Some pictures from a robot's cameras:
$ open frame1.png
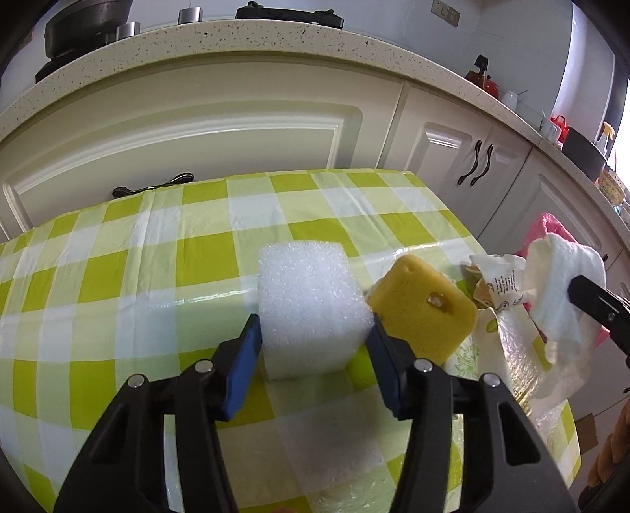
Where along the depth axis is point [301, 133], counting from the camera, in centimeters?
30.4

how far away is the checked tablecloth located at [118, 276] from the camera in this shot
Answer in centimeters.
17.0

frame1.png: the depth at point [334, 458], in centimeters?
11.4

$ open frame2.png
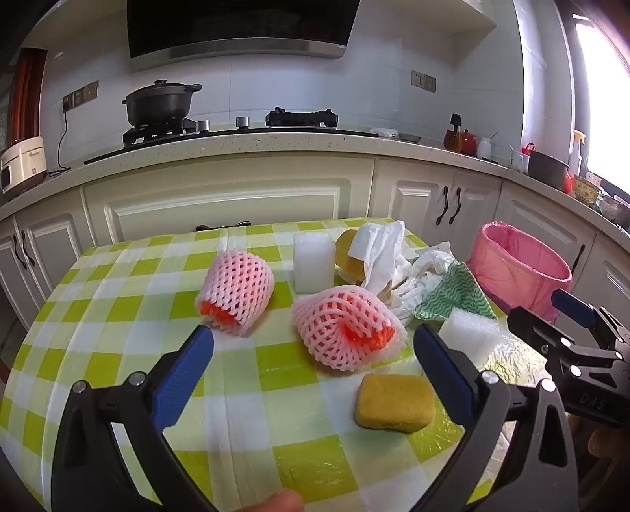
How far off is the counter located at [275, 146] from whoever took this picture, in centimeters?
44.9

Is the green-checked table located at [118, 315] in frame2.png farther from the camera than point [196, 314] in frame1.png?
Yes.

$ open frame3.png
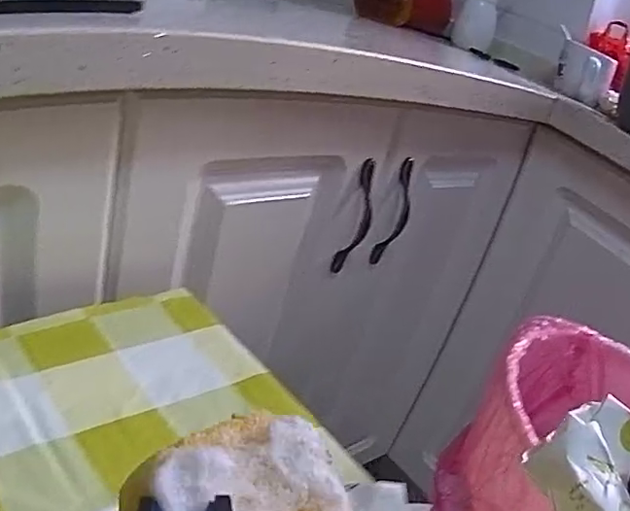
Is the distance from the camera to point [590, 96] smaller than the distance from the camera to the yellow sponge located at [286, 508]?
No.

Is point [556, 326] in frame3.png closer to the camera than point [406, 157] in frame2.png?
Yes.

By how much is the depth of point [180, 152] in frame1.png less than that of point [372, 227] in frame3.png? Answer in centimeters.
39.2

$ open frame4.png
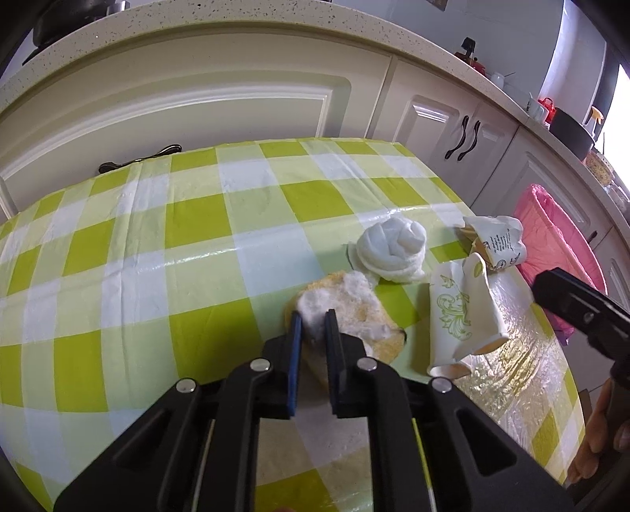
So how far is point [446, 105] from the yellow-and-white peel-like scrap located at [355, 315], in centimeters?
48.8

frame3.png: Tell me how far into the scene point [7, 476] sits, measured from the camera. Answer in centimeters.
26.3

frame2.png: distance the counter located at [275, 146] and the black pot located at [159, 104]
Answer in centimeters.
42.8

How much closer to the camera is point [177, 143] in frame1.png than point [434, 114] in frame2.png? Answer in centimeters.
80.7

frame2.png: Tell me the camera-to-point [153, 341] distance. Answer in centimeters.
23.4

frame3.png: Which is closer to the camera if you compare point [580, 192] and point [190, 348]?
point [190, 348]

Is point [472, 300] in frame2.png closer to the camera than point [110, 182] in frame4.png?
No.

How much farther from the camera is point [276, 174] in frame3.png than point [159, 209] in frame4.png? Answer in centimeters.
32.7

